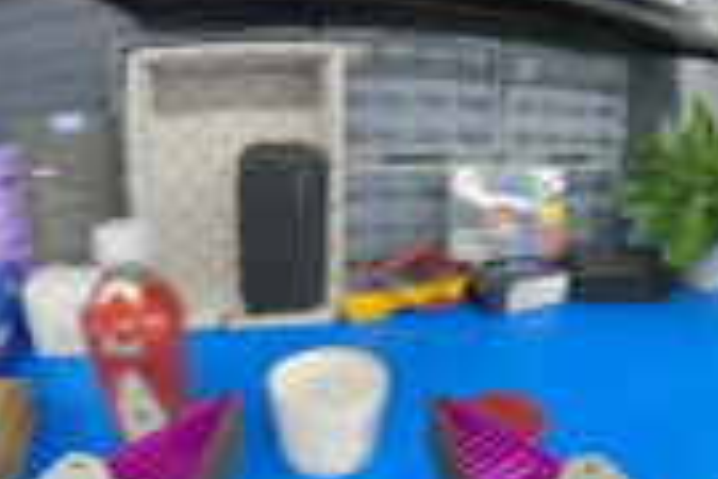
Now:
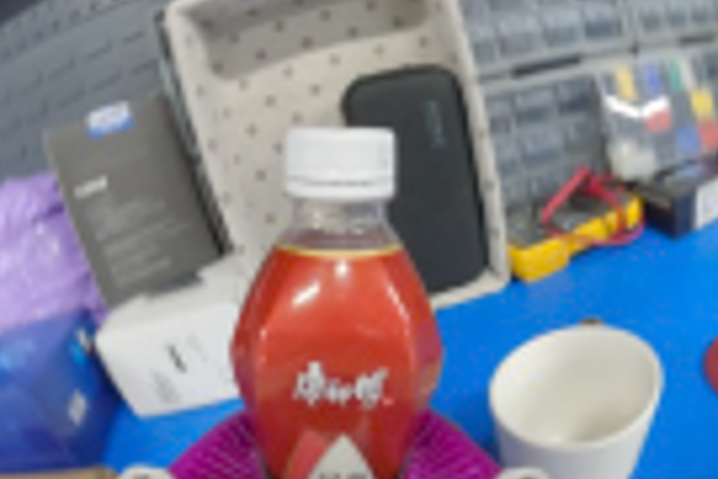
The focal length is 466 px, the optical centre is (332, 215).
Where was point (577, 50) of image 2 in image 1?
[444, 151]
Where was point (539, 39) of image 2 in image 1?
[414, 137]
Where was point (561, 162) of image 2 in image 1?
[408, 236]
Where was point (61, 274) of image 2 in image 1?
[2, 230]
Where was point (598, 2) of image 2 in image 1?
[477, 115]
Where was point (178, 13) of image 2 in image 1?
[136, 62]
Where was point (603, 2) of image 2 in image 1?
[482, 115]
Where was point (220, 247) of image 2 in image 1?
hidden
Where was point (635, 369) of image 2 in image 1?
[367, 379]
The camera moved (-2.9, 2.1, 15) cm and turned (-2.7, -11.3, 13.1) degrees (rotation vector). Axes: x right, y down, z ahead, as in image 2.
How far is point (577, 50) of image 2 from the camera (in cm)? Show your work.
Same point in image 1: (444, 151)
Lens distortion: too large to triangulate
Estimated depth ≈ 47.8 cm
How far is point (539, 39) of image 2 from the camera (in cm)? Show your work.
Same point in image 1: (414, 137)
Lens distortion: too large to triangulate
Estimated depth ≈ 47.5 cm
